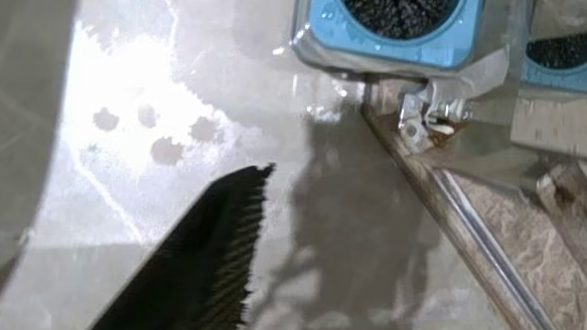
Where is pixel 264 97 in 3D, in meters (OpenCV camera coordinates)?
(-0.021, -0.055, 0.555)

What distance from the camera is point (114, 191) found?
21.67 inches

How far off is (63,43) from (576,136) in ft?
1.32

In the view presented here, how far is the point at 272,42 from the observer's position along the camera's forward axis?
0.55 meters

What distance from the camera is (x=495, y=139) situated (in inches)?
14.20

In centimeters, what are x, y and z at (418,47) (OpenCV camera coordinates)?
(7.6, -6.9, 38.9)

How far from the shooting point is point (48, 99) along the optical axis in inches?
21.28

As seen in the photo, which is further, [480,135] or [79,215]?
[79,215]

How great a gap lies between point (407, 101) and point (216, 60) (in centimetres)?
15.8

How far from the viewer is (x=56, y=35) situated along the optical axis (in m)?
0.54

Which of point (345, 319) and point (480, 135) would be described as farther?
point (345, 319)

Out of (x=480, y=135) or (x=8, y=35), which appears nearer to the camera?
(x=480, y=135)

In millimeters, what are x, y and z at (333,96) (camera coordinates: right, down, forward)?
(36, -57, 560)

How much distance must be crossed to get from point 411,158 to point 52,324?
1.070 ft

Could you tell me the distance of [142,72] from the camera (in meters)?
0.55

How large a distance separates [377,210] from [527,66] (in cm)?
26.1

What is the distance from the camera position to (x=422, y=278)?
0.58 metres

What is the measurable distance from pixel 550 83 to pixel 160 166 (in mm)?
339

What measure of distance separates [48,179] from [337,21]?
0.28 m

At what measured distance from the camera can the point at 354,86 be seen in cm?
56.1

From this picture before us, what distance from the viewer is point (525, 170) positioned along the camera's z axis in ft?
1.07
